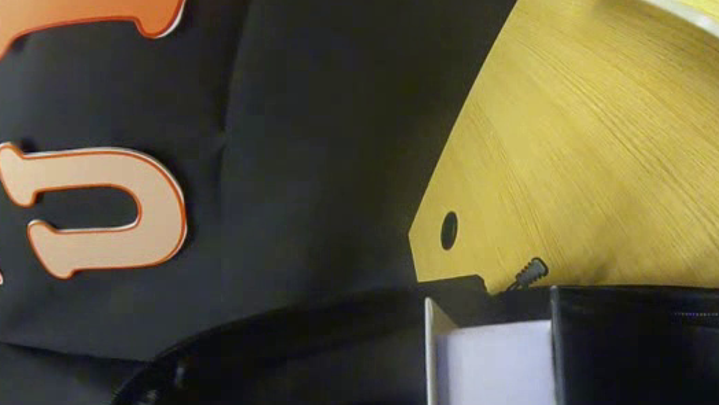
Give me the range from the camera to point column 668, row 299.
around 182 mm

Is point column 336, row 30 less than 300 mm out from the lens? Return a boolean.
false

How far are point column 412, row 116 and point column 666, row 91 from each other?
around 385 mm

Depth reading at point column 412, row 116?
around 604 mm

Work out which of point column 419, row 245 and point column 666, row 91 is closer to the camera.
point column 666, row 91

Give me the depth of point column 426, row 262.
around 670 mm

